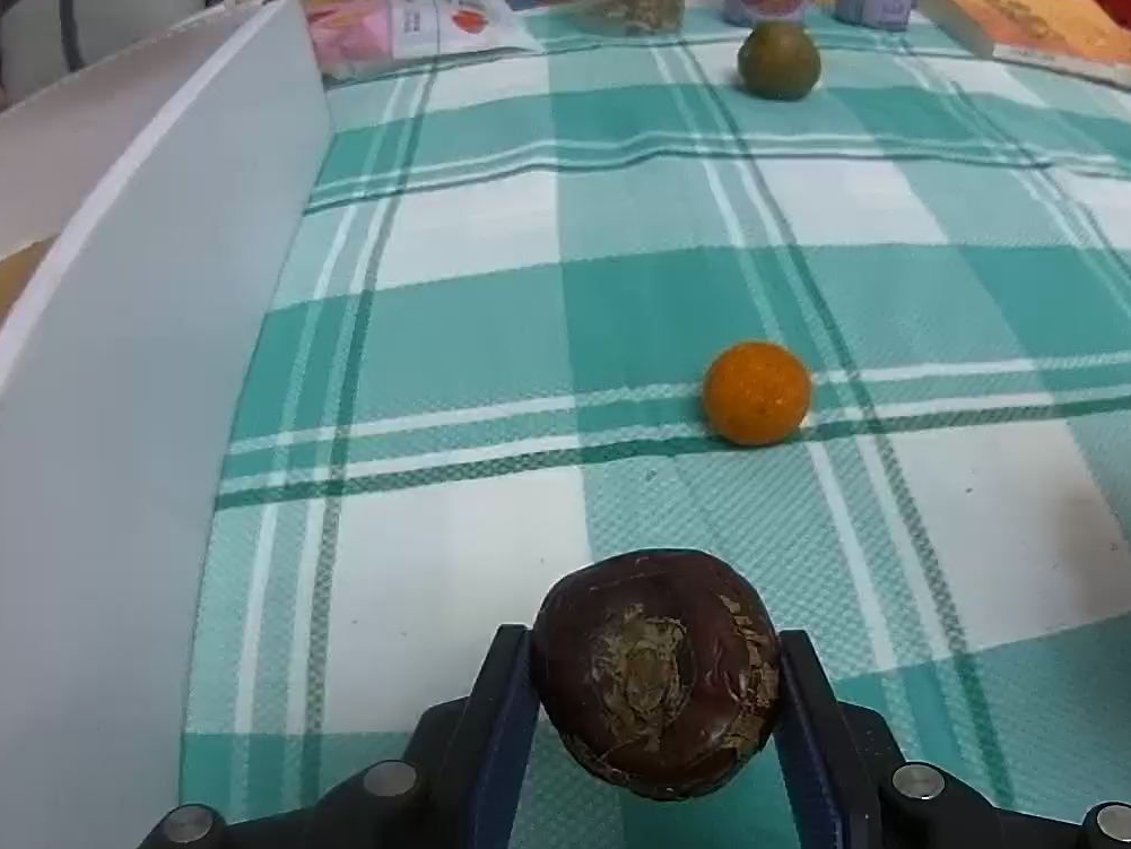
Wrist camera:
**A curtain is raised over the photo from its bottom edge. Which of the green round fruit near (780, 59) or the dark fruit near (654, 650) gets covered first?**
the dark fruit

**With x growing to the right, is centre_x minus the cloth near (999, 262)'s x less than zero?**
yes

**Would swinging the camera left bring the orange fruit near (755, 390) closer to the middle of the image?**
no

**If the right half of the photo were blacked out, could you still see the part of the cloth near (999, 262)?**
no

